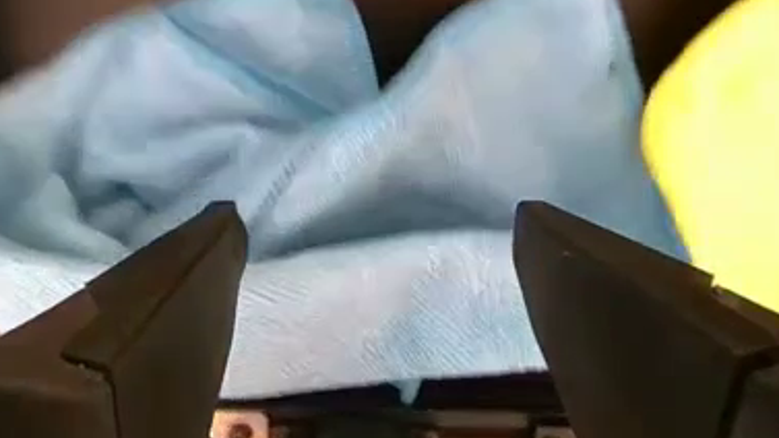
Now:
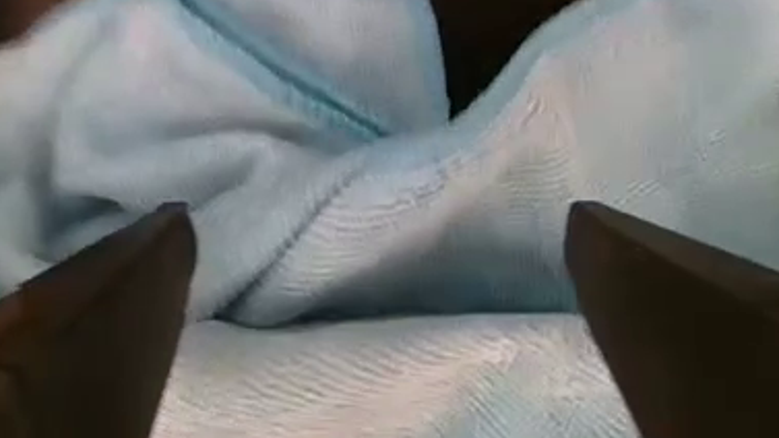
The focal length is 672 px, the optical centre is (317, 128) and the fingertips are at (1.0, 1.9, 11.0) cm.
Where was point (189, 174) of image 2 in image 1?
[190, 157]
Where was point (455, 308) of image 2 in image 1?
[393, 230]
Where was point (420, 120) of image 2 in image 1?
[358, 102]
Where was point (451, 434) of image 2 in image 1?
[401, 331]
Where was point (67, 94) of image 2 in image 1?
[89, 105]
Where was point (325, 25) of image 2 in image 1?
[286, 39]
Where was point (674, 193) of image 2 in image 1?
[544, 141]
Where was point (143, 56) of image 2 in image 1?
[150, 72]
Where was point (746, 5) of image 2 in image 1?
[576, 7]
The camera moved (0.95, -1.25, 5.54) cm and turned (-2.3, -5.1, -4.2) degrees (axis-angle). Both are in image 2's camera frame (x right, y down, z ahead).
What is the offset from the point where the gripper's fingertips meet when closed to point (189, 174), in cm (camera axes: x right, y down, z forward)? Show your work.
In image 1: (190, 157)
Lens distortion: small
Without the rotation = (190, 157) rotated by (2.3, 5.1, 4.2) degrees = (250, 123)
Disparity in x = 250 − 189 = 61 px
Pixels from centre = 250 − 317 = -67 px
Depth = (focal length × move right − pixels from centre × move ahead) / disparity = (672 × 0.95 − (-67) × 5.54) / 61 = (638.4 − (-371.18)) / 61 = 1009.58 / 61 = 16.6 cm
Right of the camera = (x − centre x) × depth / focal length = (189 − 317) × 16.6 / 672 = -3.2 cm
Down from the camera = (y − centre y) × depth / focal length = (174 − 128) × 16.6 / 672 = 1.1 cm
Offset = (right, down, depth) − fingertips = (-3.2, 1.1, 16.6) − (1.0, 1.9, 11.0) = (-4.2, -0.8, 5.6) cm
Between the fingers? no
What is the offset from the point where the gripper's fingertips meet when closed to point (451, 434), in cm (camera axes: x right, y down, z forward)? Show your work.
In image 1: (401, 331)
Lens distortion: small
Without the rotation = (401, 331) rotated by (2.3, 5.1, 4.2) degrees = (447, 312)
Disparity in y = 312 − 434 = -122 px
Pixels from centre = 312 − 128 = 184 px
Depth = (focal length × move down − pixels from centre × move ahead) / disparity = (672 × (-1.25) − 184 × 5.54) / (-122) = (-840 − 1019.36) / (-122) = -1859.36 / (-122) = 15.2 cm
Right of the camera = (x − centre x) × depth / focal length = (451 − 317) × 15.2 / 672 = 3.0 cm
Down from the camera = (y − centre y) × depth / focal length = (434 − 128) × 15.2 / 672 = 6.9 cm
Offset = (right, down, depth) − fingertips = (3.0, 6.9, 15.2) − (1.0, 1.9, 11.0) = (2.0, 5.0, 4.2) cm
Between the fingers? no
